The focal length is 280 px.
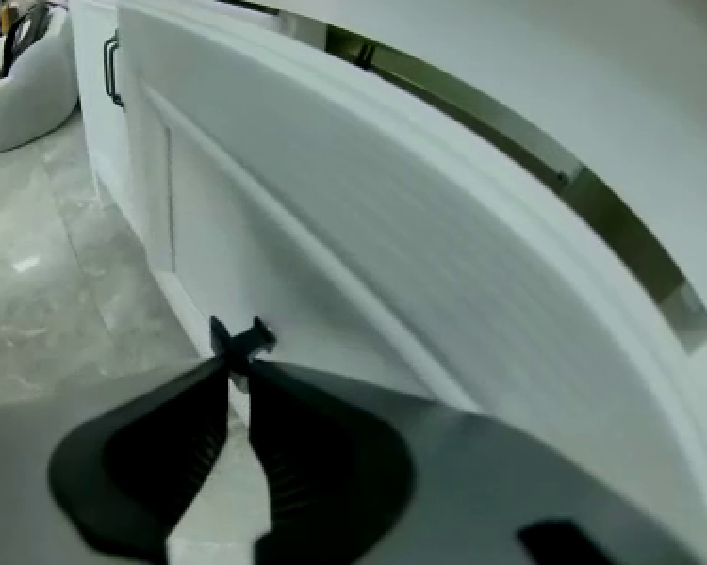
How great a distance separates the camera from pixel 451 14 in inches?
3.60

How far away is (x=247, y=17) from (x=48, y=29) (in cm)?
128.7

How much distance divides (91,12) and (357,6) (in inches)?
21.91

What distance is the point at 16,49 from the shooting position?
0.338 m

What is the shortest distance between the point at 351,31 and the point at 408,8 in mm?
32

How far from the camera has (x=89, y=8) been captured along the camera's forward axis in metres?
0.204

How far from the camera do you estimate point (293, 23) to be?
134 mm

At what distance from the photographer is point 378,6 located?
10.1 cm

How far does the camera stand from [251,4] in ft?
0.429

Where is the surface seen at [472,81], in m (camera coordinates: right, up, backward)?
(0.056, 0.080, -0.106)

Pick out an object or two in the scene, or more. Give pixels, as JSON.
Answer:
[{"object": "small black handle", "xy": [246, 343]}]

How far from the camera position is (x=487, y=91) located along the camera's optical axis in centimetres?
10.5

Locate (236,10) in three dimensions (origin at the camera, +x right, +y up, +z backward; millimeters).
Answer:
(-66, 188, -130)

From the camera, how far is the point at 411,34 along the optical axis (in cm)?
10.3
